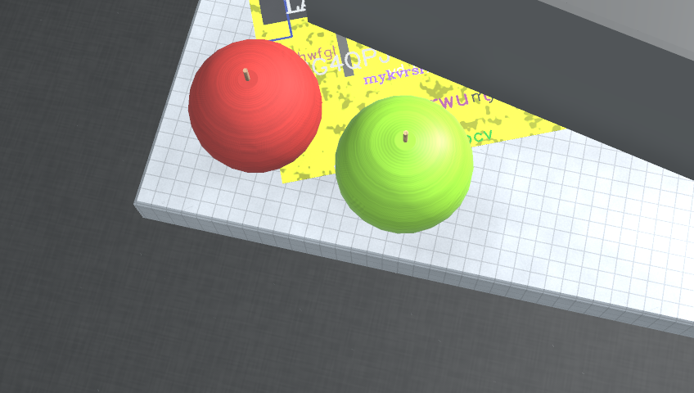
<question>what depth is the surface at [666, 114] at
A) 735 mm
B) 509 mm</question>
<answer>B</answer>
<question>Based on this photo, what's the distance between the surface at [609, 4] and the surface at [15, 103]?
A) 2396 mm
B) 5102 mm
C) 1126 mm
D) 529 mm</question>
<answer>C</answer>
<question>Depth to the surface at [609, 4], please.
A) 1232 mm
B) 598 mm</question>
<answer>B</answer>
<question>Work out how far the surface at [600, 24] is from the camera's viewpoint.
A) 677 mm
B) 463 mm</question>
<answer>B</answer>
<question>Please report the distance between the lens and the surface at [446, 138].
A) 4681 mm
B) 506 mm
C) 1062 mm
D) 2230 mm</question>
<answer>B</answer>
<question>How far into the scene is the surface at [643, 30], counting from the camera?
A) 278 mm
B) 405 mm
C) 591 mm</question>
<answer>C</answer>
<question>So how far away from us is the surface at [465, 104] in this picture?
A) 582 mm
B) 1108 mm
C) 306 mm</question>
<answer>A</answer>
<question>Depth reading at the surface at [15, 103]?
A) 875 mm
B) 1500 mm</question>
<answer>B</answer>
